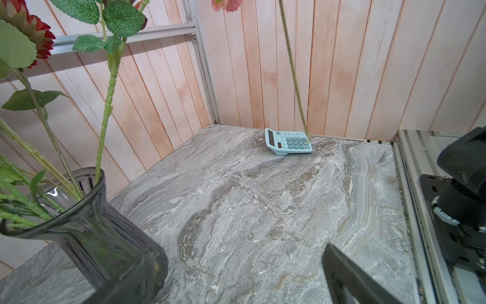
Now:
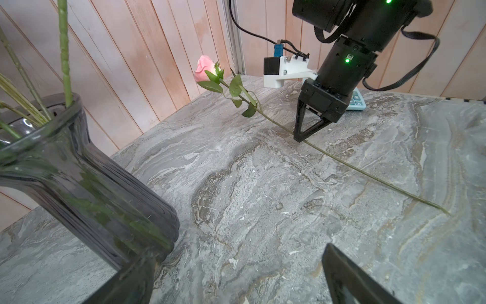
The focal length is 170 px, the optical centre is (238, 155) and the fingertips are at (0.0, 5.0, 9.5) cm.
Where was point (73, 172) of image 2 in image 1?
[97, 224]
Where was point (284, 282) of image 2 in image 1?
[255, 297]
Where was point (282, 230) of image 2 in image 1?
[253, 255]
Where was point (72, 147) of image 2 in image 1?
[98, 206]
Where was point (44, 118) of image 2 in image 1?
[72, 186]
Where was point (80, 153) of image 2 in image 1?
[101, 211]
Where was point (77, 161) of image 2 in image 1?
[100, 216]
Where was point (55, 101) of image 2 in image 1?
[81, 173]
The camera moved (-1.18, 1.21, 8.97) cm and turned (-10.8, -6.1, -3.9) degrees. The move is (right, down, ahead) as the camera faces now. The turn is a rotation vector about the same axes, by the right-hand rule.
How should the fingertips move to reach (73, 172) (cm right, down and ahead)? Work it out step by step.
Match in image 1: (97, 224)
Lens distortion: small
Without the rotation = (97, 224) rotated by (10.8, 6.1, 3.9) degrees = (128, 177)
Disparity in x = 128 - 73 = 55 px
Pixels from centre = 128 - 238 = -110 px
Depth = (focal length * move right - pixels from centre * move ahead) / disparity = (170 * (-1.18) - (-110) * 8.97) / 55 = (-200.6 - (-986.7)) / 55 = 786.1 / 55 = 14.3 cm
Right of the camera = (x - centre x) * depth / focal length = (73 - 238) * 14.3 / 170 = -13.9 cm
Down from the camera = (y - centre y) * depth / focal length = (172 - 155) * 14.3 / 170 = 1.4 cm
From the fingertips = (right, down, depth) - fingertips = (-13.9, 1.4, 14.3) - (0.0, 5.0, 9.5) = (-13.9, -3.6, 4.8) cm
Between the fingers? no
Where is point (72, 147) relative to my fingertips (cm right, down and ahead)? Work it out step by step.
Match in image 1: (98, 206)
Lens distortion: small
Without the rotation = (98, 206) rotated by (10.8, 6.1, 3.9) degrees = (128, 162)
Disparity in x = 128 - 72 = 56 px
Pixels from centre = 128 - 238 = -110 px
Depth = (focal length * move right - pixels from centre * move ahead) / disparity = (170 * (-1.18) - (-110) * 8.97) / 56 = (-200.6 - (-986.7)) / 56 = 786.1 / 56 = 14.0 cm
Right of the camera = (x - centre x) * depth / focal length = (72 - 238) * 14.0 / 170 = -13.7 cm
Down from the camera = (y - centre y) * depth / focal length = (147 - 155) * 14.0 / 170 = -0.7 cm
From the fingertips = (right, down, depth) - fingertips = (-13.7, -0.7, 14.0) - (0.0, 5.0, 9.5) = (-13.7, -5.7, 4.5) cm
Between the fingers? no
